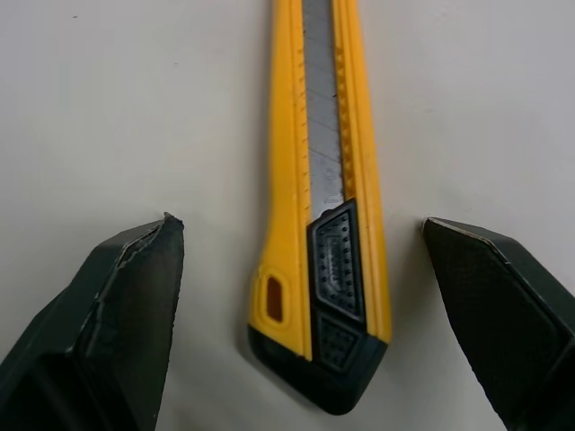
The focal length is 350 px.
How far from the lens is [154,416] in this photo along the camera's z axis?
70mm

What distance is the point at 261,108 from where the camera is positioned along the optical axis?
0.105 m

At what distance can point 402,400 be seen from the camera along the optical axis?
0.268 feet

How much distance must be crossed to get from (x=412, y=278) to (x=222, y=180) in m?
0.058

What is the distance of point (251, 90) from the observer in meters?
0.107

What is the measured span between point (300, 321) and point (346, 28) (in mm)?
86

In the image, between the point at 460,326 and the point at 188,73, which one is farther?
the point at 188,73

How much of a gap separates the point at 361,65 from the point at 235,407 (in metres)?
0.098

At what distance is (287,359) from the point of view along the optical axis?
0.081 meters

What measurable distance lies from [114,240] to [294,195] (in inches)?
1.70

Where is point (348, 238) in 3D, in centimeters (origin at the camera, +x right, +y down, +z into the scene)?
(1.5, 0.6, 8.8)

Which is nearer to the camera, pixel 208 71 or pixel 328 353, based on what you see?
pixel 328 353

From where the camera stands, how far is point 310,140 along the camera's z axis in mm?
97

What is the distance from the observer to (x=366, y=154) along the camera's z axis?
9.5 cm

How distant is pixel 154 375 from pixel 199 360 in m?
0.016

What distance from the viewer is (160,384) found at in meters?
0.074

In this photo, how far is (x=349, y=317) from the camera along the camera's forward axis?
0.270 feet

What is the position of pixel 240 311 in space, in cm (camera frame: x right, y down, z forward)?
(-1.2, 2.4, 8.9)

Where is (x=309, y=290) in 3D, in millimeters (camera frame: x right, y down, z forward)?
(5, 18, 84)

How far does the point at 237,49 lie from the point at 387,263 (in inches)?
3.18
